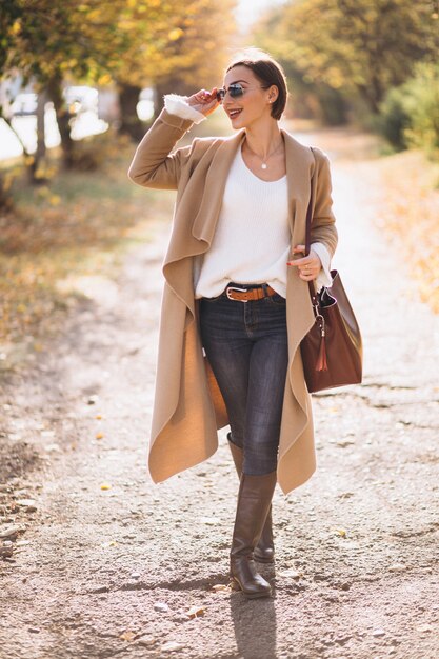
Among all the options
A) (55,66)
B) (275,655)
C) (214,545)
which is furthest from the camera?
(55,66)

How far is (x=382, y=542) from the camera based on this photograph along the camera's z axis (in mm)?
8039

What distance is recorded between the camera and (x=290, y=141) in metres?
6.98

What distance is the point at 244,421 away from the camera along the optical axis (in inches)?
284

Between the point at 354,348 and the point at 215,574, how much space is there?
47.1 inches

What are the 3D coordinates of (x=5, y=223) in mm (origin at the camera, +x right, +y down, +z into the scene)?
(-3389, -1678, 28109)

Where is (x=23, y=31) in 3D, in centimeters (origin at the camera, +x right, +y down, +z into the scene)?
(-190, -289, 1716)

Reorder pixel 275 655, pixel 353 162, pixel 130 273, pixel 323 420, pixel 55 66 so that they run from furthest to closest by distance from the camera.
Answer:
pixel 353 162, pixel 130 273, pixel 55 66, pixel 323 420, pixel 275 655

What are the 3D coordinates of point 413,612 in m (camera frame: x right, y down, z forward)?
(0.74, 1.08, 6.77)

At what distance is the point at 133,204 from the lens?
35875mm

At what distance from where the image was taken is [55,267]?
2283cm

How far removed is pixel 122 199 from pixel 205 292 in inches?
1189

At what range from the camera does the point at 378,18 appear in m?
59.5

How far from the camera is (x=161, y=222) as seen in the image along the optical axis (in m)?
32.1

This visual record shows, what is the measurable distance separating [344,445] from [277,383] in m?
3.80

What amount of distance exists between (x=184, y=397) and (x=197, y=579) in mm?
770

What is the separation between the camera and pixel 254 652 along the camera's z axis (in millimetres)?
6344

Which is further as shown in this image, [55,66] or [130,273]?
[130,273]

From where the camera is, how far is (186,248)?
701 centimetres

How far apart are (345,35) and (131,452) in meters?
53.9

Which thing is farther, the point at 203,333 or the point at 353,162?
the point at 353,162

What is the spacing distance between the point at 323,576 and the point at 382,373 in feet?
19.2
